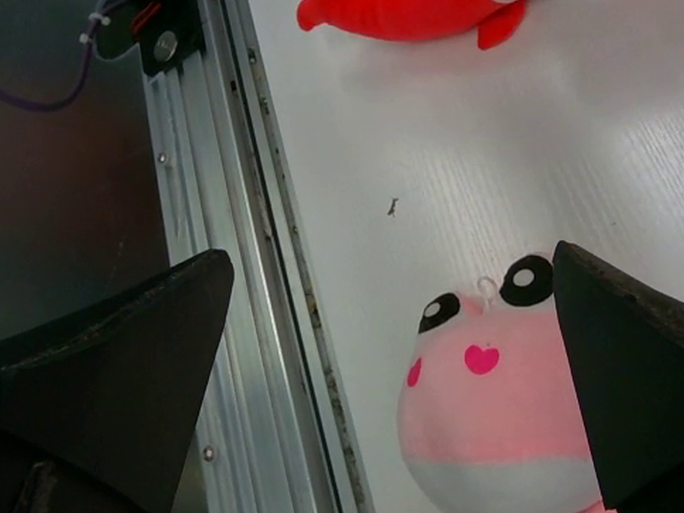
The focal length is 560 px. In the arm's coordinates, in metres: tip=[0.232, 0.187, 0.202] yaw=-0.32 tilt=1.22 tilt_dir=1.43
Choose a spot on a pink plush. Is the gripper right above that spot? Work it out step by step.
Pink plush: pixel (489, 423)
Spot straight below the gripper: (520, 302)
Gap right in the picture ≈ -0.011 m
Gap up in the picture ≈ -0.050 m
Picture right, in the arm's axes = (cos(yaw), sin(yaw)) = (cos(-0.32), sin(-0.32)) = (0.949, -0.315)
Picture up, in the arm's axes = (-sin(yaw), cos(yaw)) = (0.315, 0.949)
Move = gap right × picture right + gap up × picture up = -0.011 × (0.949, -0.315) + (-0.050) × (0.315, 0.949) = (-0.026, -0.044) m
New position = tip + move = (0.232, 0.187) + (-0.026, -0.044) = (0.206, 0.143) m
Length of the move = √((-0.026)² + (-0.044)²) = 0.051 m
Lined up (within 0.02 m)? 0.051 ≥ 0.02, so no
